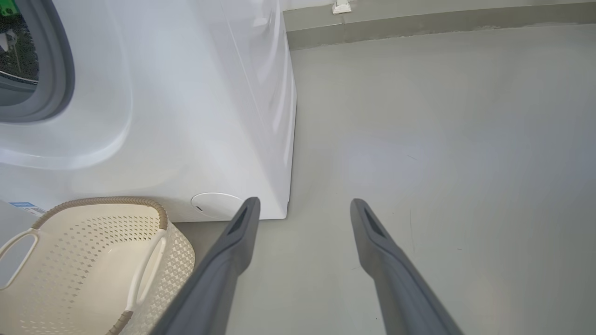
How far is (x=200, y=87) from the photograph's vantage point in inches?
7.94

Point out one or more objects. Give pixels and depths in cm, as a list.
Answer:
- wall skirting (419, 23): 73.9 cm
- round service cap (216, 205): 37.5 cm

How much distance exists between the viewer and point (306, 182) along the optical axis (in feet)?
1.563

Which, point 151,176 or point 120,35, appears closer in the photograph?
point 120,35

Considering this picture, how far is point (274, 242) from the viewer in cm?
40.6

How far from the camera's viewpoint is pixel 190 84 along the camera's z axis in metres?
0.200

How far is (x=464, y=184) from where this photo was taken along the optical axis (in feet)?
1.354

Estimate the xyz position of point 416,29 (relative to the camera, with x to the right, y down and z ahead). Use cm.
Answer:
(39.8, -46.1, 75.1)

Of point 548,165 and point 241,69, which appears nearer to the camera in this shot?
point 241,69

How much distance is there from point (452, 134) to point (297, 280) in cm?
43.9

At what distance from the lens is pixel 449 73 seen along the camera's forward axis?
62.2cm

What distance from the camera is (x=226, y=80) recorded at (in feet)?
0.670

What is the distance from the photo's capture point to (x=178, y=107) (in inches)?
8.67

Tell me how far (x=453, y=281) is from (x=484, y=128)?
34.9 cm

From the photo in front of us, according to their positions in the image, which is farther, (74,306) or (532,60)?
(532,60)

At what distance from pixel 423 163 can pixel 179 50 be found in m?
0.452

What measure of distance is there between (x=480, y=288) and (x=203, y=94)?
42.7cm

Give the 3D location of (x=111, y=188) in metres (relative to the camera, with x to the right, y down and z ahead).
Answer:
(-0.291, 0.036, 0.349)
